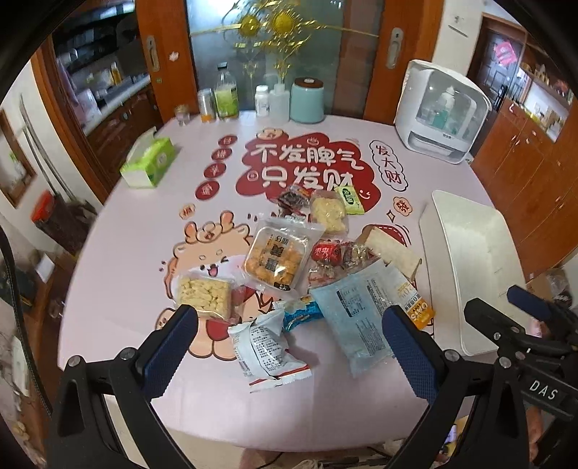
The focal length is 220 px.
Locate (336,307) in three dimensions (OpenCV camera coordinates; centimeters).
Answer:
(6.9, 8.9, 30.0)

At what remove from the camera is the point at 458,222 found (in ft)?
1.331

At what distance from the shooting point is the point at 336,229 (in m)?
0.382

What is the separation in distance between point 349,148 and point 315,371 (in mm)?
536

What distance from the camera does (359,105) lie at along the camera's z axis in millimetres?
647

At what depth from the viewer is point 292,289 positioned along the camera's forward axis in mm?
317

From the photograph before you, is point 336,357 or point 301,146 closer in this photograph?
point 336,357

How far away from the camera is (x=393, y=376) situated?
0.884ft

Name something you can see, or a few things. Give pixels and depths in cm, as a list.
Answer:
- puffed rice block [202, 294]: 30.6 cm
- grey-white packet [263, 350]: 24.4 cm
- green tissue box [148, 162]: 42.0 cm

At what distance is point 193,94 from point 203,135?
209mm

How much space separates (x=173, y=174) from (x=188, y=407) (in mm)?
505

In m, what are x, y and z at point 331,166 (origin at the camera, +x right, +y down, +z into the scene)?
(0.107, -0.188, 0.505)

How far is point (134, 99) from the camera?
42.42 inches

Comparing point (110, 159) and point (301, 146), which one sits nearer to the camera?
point (301, 146)

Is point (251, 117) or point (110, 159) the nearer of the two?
point (251, 117)

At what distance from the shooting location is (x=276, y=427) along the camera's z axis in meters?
0.232

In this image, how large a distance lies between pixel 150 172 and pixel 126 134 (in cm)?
124.5

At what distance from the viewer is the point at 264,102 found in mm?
579
